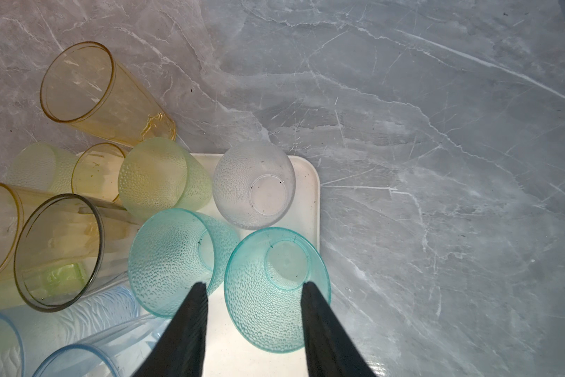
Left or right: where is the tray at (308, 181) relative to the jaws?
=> The answer is right.
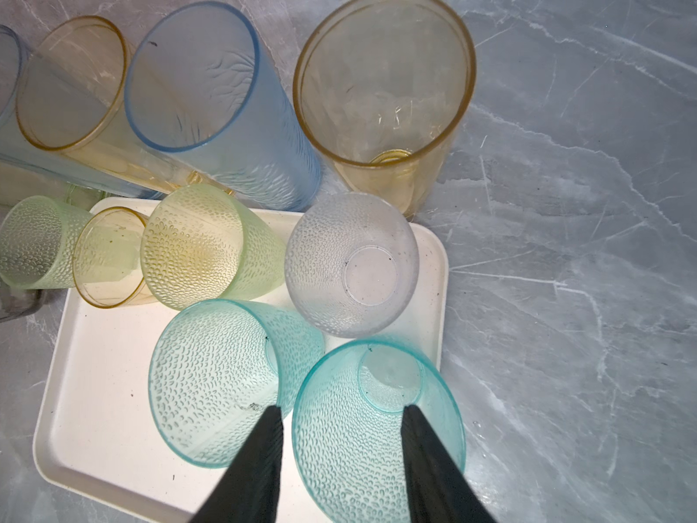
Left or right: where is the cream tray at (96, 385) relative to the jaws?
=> The answer is left.
